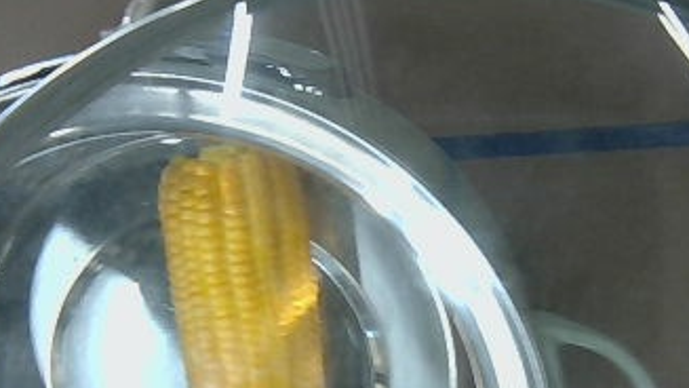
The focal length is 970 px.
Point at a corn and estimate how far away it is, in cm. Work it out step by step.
Location: (230, 201)
Opposite edges: (189, 379), (320, 359)
Apparent size = sqrt((320 - 189)^2 + (379 - 359)^2) = 133 px
True size: about 4.0 cm
Distance from the camera = focal length * true size / apparent size = 970 * 4.0 / 133 = 29.2 cm
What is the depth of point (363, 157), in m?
0.260
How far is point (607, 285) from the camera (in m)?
0.415
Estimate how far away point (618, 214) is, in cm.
40.5
